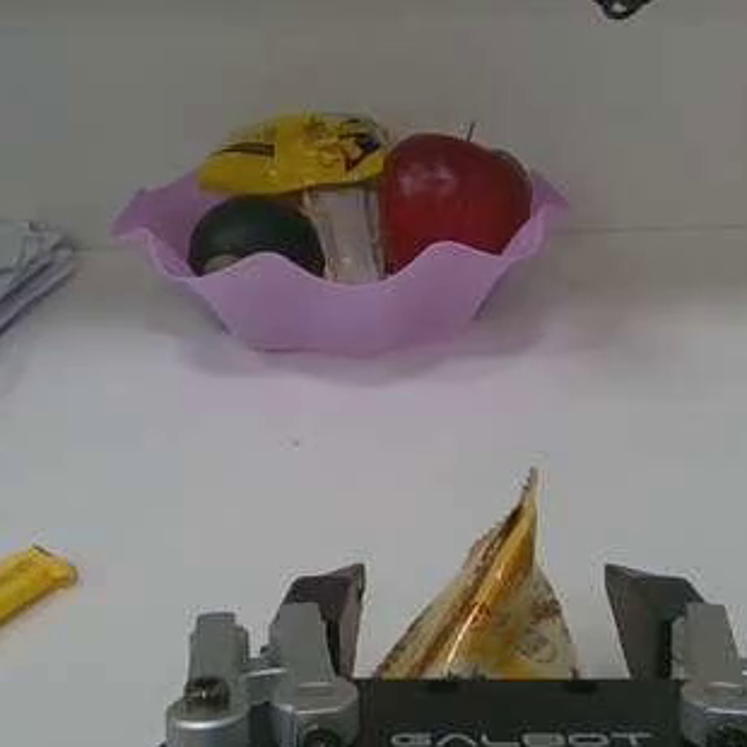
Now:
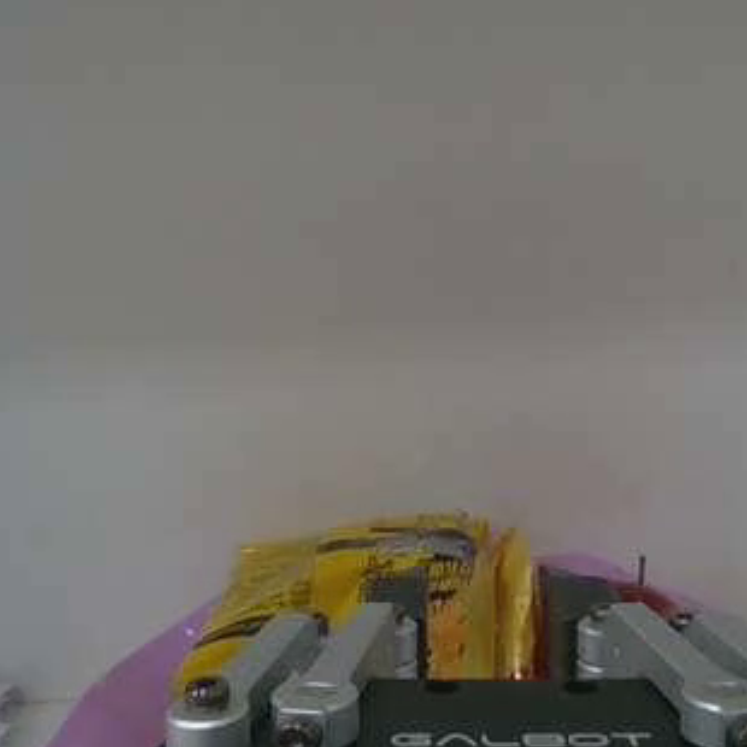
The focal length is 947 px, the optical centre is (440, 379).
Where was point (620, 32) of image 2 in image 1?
out of view
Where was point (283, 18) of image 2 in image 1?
out of view
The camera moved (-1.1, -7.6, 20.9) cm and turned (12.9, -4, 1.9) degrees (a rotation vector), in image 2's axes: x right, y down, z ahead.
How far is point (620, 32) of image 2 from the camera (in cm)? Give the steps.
In image 1: out of view, so can't triangulate
Depth by eye ≈ 37.1 cm
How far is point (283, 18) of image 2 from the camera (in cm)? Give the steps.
In image 1: out of view, so can't triangulate
Depth by eye ≈ 36.9 cm
